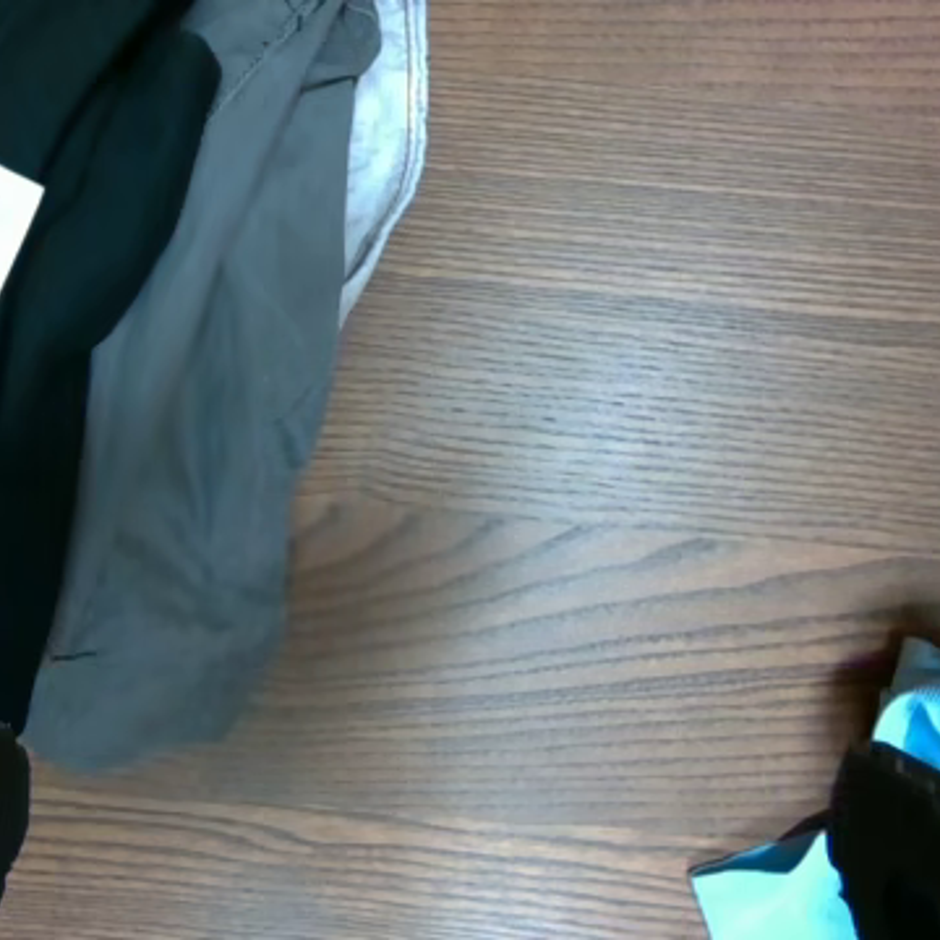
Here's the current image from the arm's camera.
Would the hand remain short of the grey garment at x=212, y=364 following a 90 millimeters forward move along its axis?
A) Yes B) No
A)
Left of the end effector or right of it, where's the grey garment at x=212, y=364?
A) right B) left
B)
